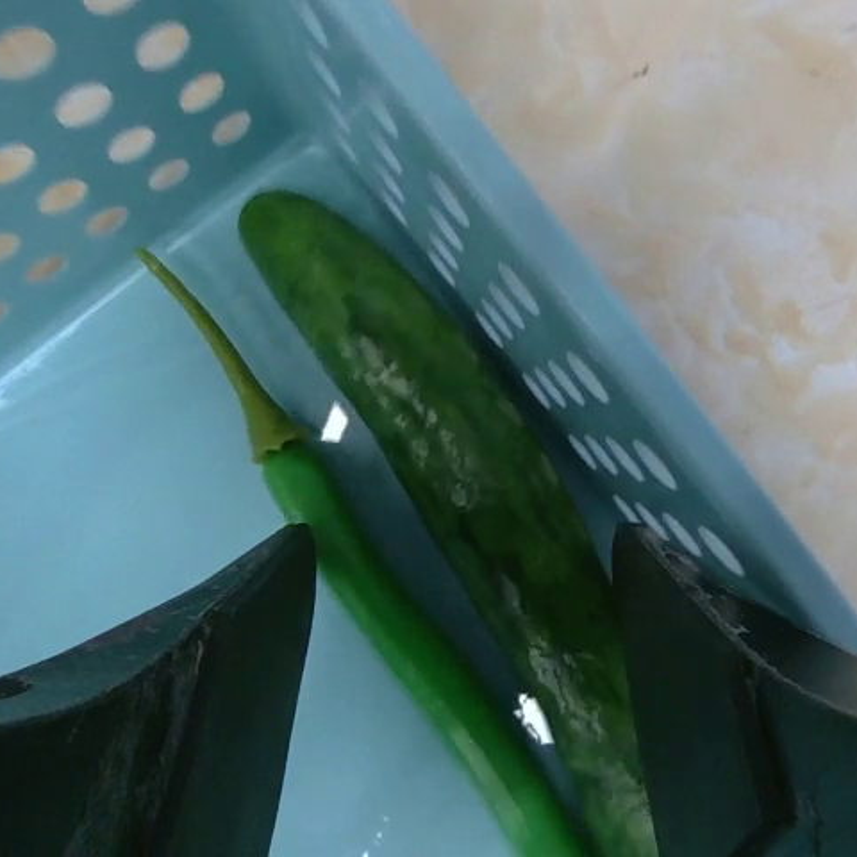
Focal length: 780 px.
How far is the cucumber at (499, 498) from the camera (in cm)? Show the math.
Real size ~ 2.6 cm
Endpoints: (434, 537), (551, 468)
Size in pixels = sqrt((551 - 434)**2 + (537 - 468)**2) = 136 px
Depth = focal length * real size / size in pixels = 780 * 2.6 / 136 = 14.9 cm
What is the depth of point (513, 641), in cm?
14.6
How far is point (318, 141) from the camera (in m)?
0.161
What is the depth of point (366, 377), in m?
0.145
